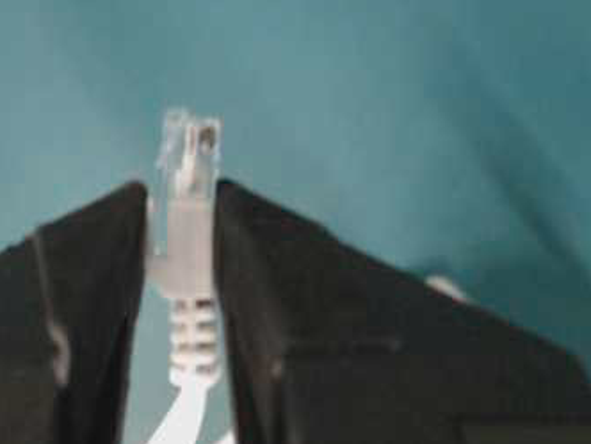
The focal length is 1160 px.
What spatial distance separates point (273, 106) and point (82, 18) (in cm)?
4.4

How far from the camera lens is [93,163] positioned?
23.3 cm

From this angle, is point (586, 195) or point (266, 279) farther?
point (586, 195)

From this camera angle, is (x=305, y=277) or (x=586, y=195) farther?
(x=586, y=195)

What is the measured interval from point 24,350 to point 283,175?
145mm

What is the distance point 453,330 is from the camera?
0.304 feet

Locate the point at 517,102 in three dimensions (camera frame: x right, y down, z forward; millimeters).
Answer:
(41, -22, 219)

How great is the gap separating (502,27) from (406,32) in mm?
18

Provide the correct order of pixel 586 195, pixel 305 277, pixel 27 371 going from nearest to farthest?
pixel 27 371
pixel 305 277
pixel 586 195

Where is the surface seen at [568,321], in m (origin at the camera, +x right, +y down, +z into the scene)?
(0.050, 0.018, 0.219)

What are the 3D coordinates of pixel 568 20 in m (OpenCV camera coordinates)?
(0.050, -0.037, 0.217)

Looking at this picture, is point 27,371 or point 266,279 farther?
point 266,279

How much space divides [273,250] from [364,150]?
11.4cm

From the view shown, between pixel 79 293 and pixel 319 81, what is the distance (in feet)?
0.438

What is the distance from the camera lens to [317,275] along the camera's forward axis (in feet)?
0.343

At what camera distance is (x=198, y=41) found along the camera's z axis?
22.9 cm

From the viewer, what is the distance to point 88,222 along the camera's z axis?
0.121 metres

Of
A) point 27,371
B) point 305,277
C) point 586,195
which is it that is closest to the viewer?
point 27,371

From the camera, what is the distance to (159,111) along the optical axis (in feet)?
0.756

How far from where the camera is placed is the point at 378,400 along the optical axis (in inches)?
3.23

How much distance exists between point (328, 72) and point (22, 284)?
0.440 feet

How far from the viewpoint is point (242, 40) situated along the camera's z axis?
0.227 metres

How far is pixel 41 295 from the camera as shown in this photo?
0.096 metres
